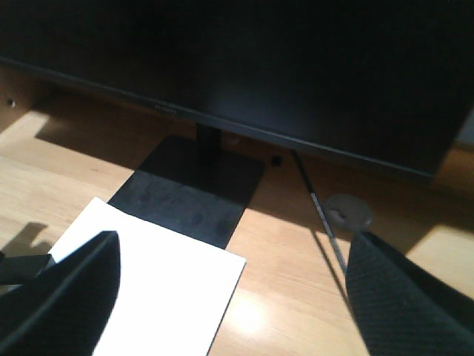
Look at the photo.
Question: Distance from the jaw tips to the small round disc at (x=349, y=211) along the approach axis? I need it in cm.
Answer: 34.4cm more.

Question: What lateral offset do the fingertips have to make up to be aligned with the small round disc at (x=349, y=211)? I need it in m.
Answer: Maybe 0.162m right.

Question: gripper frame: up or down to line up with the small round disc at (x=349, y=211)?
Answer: Shift down.

